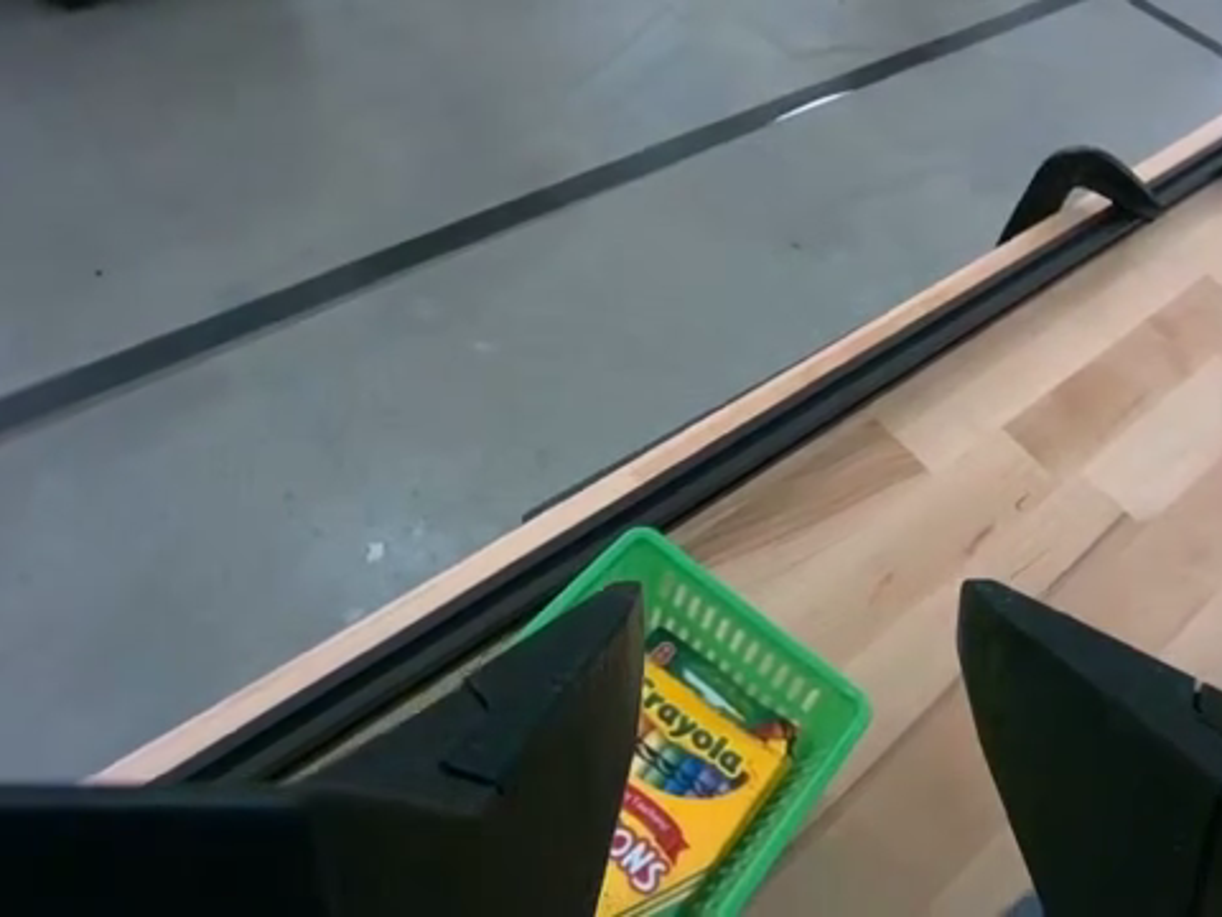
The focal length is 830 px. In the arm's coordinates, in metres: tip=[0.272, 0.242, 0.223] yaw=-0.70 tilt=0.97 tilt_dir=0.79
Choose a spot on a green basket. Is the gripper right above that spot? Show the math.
Green basket: pixel (765, 655)
Where the gripper would land: (698, 872)
Offset right in the image ≈ 0.023 m
Offset up in the image ≈ 0.073 m
Image right, in the arm's axes = (cos(yaw), sin(yaw)) = (cos(-0.70), sin(-0.70)) = (0.765, -0.644)
Image up, in the arm's axes = (-sin(yaw), cos(yaw)) = (0.644, 0.765)
Move = offset right × image right + offset up × image up = 0.023 × (0.765, -0.644) + 0.073 × (0.644, 0.765) = (0.065, 0.041) m
Goal = tip + move = (0.272, 0.242) + (0.065, 0.041) = (0.337, 0.283) m
Distance to move = √(0.065² + 0.041²) = 0.077 m
Lined up (within 0.02 m)? 0.077 ≥ 0.02, so no
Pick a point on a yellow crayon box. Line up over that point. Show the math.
Yellow crayon box: pixel (686, 762)
Where the gripper would land: (698, 872)
Offset right in the image ≈ -0.005 m
Offset up in the image ≈ 0.036 m
Image right, in the arm's axes = (cos(yaw), sin(yaw)) = (cos(-0.70), sin(-0.70)) = (0.765, -0.644)
Image up, in the arm's axes = (-sin(yaw), cos(yaw)) = (0.644, 0.765)
Move = offset right × image right + offset up × image up = -0.005 × (0.765, -0.644) + 0.036 × (0.644, 0.765) = (0.019, 0.031) m
Goal = tip + move = (0.272, 0.242) + (0.019, 0.031) = (0.291, 0.273) m
Distance to move = √(0.019² + 0.031²) = 0.036 m
Already lined up (within 0.02 m)? 0.036 ≥ 0.02, so no
